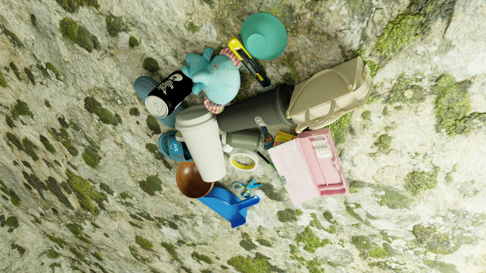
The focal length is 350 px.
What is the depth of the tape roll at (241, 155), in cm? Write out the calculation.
Opposite edges: (229, 160), (259, 160)
Real size across the line of sight ≈ 9.6 cm
Size in pixels = 259 - 229 = 30 px
Depth = focal length × real size / size in pixels = 350 × 9.6 / 30 = 112.0 cm
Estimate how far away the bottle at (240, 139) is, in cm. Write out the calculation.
Opposite edges: (225, 137), (260, 140)
Real size across the line of sight ≈ 10.3 cm
Size in pixels = √((260 - 225)² + (140 - 137)²) = 35 px
Depth = focal length × real size / size in pixels = 350 × 10.3 / 35 = 103.0 cm
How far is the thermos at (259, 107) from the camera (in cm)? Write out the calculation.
Opposite edges: (216, 114), (289, 105)
Real size across the line of sight ≈ 19.5 cm
Size in pixels = √((289 - 216)² + (114 - 105)²) = 74 px
Depth = focal length × real size / size in pixels = 350 × 19.5 / 74 = 92.2 cm
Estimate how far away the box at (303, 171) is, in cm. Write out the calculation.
Opposite edges: (299, 133), (321, 196)
Real size across the line of sight ≈ 18.9 cm
Size in pixels = √((321 - 299)² + (196 - 133)²) = 67 px
Depth = focal length × real size / size in pixels = 350 × 18.9 / 67 = 98.7 cm
